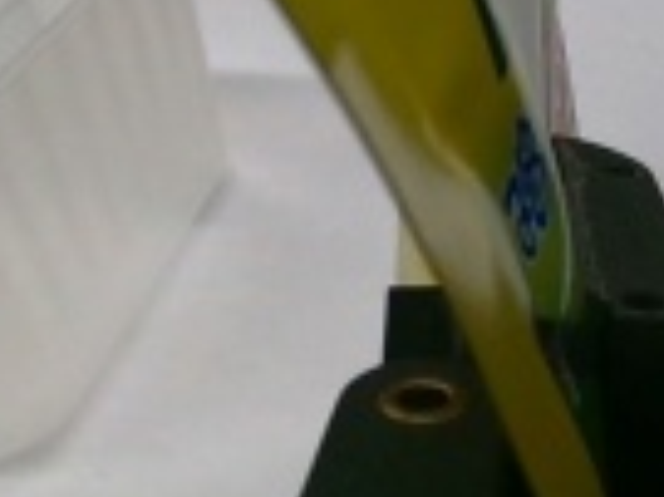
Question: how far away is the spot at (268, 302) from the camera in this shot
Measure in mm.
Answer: 294mm.

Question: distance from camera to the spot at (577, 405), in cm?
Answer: 7.9cm.

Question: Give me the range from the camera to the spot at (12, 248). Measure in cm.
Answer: 25.5cm.

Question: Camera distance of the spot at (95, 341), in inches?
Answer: 11.5in.

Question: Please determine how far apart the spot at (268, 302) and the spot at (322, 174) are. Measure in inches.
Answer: 2.1in.

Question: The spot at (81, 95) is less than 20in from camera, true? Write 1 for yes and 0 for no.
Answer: 1

